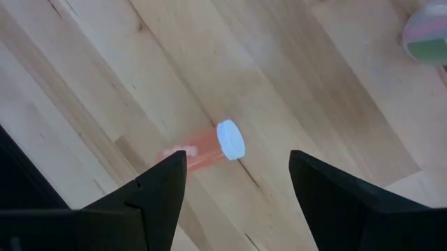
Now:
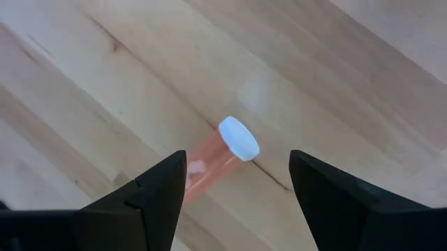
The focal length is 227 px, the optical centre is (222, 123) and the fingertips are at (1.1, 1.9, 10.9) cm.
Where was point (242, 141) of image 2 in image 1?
[232, 142]
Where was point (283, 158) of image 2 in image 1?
[263, 160]
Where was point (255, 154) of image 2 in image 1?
[240, 156]
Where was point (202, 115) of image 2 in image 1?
[203, 107]
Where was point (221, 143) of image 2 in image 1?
[215, 140]
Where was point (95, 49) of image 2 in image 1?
[121, 23]
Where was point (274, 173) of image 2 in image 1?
[251, 171]
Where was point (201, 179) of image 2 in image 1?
[193, 163]
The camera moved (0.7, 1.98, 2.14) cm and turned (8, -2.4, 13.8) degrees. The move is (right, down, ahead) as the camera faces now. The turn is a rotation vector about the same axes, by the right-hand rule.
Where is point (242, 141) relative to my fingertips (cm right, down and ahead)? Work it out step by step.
Same point in image 1: (232, 142)
Lens distortion: small
With the camera's turn undone = (232, 142) rotated by (-8, 2.4, -13.8) degrees = (250, 170)
Parallax in y = 170 − 141 = 29 px
Pixels from centre = 170 − 123 = 47 px
Depth = (focal length × move down − pixels from centre × move ahead) / parallax = (227 × 1.98 − 47 × 2.14) / 29 = (449.46 − 100.58) / 29 = 348.88 / 29 = 12.0 cm
Right of the camera = (x − centre x) × depth / focal length = (242 − 222) × 12.0 / 227 = 1.1 cm
Down from the camera = (y − centre y) × depth / focal length = (141 − 123) × 12.0 / 227 = 1.0 cm
From the fingertips = (right, down, depth) − fingertips = (1.1, 1.0, 12.0) − (1.1, 1.9, 10.9) = (0.0, -0.9, 1.1) cm
Between the fingers? maybe
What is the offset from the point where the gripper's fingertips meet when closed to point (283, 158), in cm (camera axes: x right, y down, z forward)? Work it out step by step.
Same point in image 1: (263, 160)
Lens distortion: small
With the camera's turn undone = (263, 160) rotated by (-8, 2.4, -13.8) degrees = (286, 181)
Parallax in y = 181 − 158 = 23 px
Pixels from centre = 181 − 123 = 58 px
Depth = (focal length × move down − pixels from centre × move ahead) / parallax = (227 × 1.98 − 58 × 2.14) / 23 = (449.46 − 124.12) / 23 = 325.34 / 23 = 14.1 cm
Right of the camera = (x − centre x) × depth / focal length = (283 − 222) × 14.1 / 227 = 3.8 cm
Down from the camera = (y − centre y) × depth / focal length = (158 − 123) × 14.1 / 227 = 2.2 cm
From the fingertips = (right, down, depth) − fingertips = (3.8, 2.2, 14.1) − (1.1, 1.9, 10.9) = (2.7, 0.3, 3.2) cm
Between the fingers? no
